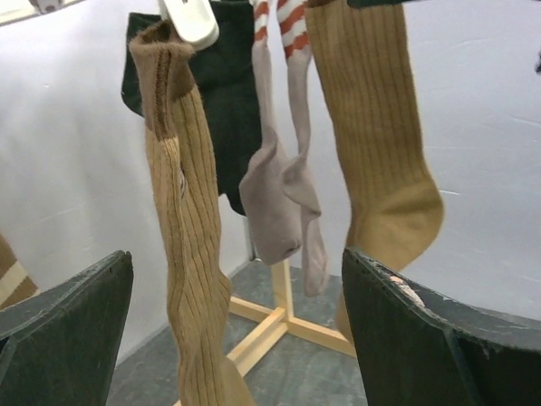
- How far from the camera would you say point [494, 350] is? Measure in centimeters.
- 6.2 cm.
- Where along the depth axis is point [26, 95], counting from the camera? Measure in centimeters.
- 45.0 cm.
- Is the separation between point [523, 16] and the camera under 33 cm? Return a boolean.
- False
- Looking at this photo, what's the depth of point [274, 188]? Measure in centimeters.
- 38.0 cm.
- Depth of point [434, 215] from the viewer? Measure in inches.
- 10.8 in.
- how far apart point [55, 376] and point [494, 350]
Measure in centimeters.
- 8.6 cm.
